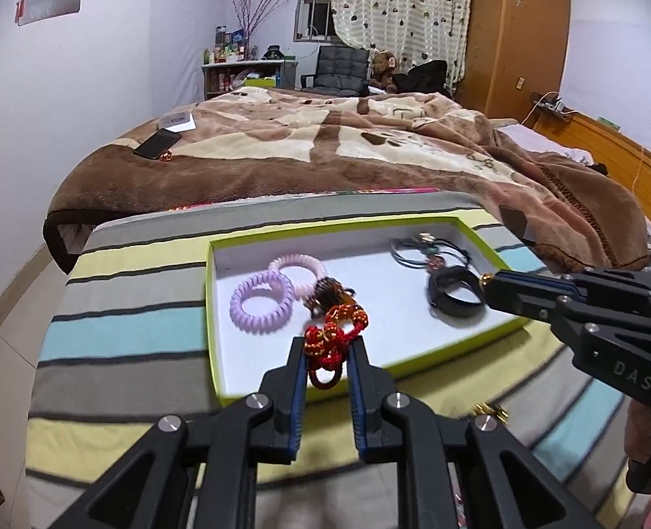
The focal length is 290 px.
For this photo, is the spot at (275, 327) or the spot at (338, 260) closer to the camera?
the spot at (275, 327)
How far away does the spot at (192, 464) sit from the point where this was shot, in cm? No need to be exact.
6cm
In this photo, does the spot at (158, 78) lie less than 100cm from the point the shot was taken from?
nope
